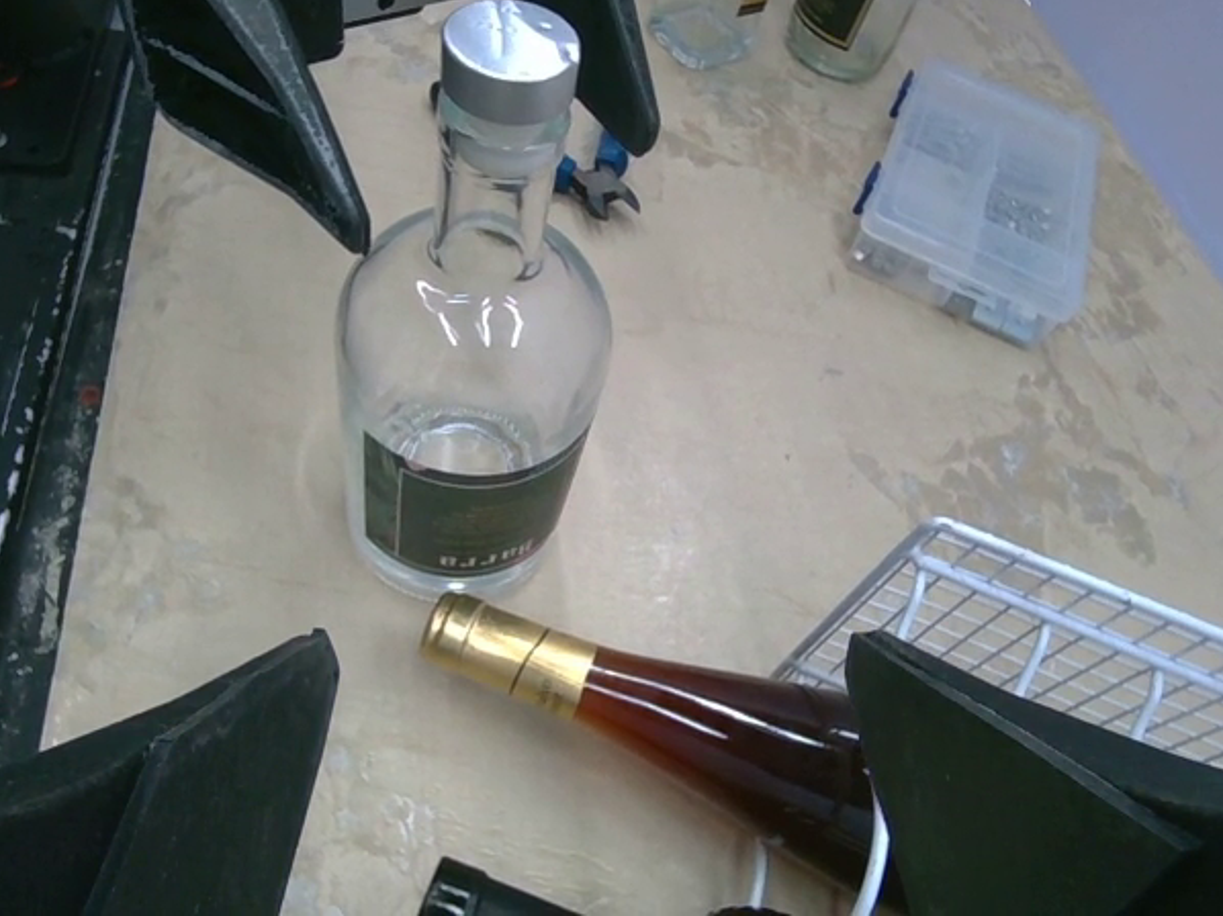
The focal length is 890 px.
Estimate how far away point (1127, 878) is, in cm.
7.1
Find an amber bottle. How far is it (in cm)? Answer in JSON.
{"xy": [753, 737], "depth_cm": 31.1}
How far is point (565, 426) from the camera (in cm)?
29.1
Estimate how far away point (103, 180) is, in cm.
46.7
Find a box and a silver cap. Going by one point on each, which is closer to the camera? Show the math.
Box: pixel (970, 240), depth ≈ 52.5 cm
Silver cap: pixel (508, 76), depth ≈ 20.1 cm
Depths: 20.1 < 52.5
Answer: silver cap
